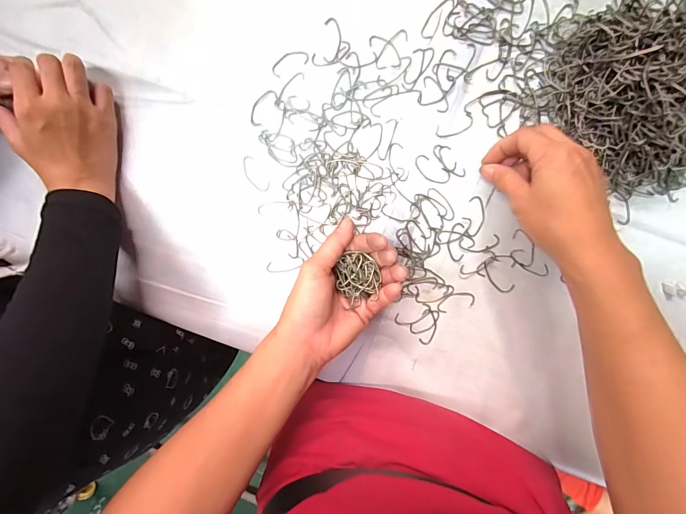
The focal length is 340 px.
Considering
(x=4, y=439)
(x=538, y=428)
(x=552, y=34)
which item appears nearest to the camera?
(x=4, y=439)

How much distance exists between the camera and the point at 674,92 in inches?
10.22

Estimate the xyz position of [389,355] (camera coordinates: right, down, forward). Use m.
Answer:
(0.049, 0.104, 0.358)

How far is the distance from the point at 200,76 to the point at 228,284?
0.694ft

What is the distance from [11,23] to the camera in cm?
35.2

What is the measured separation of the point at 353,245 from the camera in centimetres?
29.2

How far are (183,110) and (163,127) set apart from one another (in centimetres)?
2.6

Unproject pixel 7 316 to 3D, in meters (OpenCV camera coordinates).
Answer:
(-0.244, 0.043, 0.248)

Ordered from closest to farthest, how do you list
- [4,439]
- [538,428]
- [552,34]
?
[4,439]
[552,34]
[538,428]

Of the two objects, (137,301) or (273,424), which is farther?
(137,301)

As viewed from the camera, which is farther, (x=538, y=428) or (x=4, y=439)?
(x=538, y=428)

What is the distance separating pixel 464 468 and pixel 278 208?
0.922 feet

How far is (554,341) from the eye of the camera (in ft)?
1.108

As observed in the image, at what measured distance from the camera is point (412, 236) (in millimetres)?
340

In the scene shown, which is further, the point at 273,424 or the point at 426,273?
the point at 426,273

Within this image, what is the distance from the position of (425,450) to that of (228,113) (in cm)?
35.4

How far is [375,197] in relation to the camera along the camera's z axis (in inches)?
13.27

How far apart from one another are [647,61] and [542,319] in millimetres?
228

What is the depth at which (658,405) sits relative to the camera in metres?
0.209

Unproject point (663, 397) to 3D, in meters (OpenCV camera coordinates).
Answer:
(0.195, 0.086, 0.208)

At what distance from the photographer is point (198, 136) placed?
1.122ft

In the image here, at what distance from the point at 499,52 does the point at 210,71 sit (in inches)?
10.83

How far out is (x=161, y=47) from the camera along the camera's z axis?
0.337 meters
